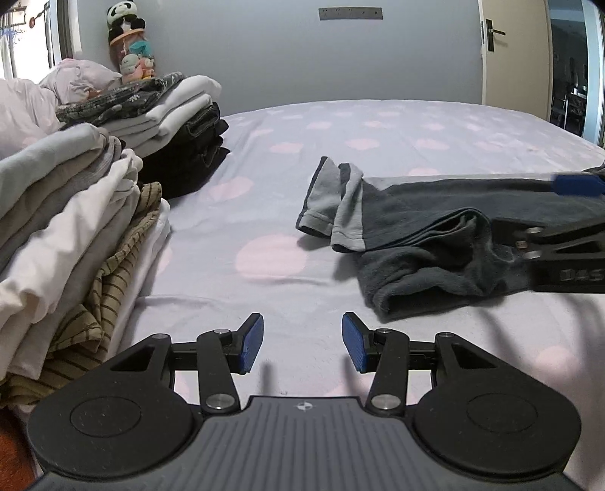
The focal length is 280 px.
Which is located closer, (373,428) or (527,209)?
(373,428)

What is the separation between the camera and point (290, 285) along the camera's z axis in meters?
0.237

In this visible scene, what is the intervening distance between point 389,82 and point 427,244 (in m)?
1.806

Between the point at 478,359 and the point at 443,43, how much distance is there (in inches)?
83.31

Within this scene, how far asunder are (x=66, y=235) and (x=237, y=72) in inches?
72.62

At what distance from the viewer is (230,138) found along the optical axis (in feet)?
2.116

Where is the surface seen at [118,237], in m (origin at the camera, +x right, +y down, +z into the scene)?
(-0.172, -0.014, 0.223)

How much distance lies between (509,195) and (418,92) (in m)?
1.695

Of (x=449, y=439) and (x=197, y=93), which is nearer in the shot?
(x=449, y=439)

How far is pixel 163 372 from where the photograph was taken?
7.1 centimetres

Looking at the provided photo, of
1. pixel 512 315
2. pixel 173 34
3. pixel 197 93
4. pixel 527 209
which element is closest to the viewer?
pixel 512 315

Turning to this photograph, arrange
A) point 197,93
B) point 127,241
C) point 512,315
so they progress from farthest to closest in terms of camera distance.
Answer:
point 197,93 → point 127,241 → point 512,315

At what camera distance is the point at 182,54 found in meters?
1.423

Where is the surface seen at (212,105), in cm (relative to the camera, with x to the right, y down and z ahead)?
(-18.2, -29.7, 49.2)

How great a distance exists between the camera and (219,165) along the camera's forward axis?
0.476 m

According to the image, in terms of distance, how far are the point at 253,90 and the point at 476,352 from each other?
1926 millimetres

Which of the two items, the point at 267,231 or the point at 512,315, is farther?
the point at 267,231

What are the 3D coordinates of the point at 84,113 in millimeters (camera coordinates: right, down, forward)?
(-344, -219, 300)

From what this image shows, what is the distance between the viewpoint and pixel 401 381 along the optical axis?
0.220 feet

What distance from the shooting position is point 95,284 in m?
0.165

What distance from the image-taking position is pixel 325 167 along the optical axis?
27.3cm

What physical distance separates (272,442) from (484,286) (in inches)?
7.91

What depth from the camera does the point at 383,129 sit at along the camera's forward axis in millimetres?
582
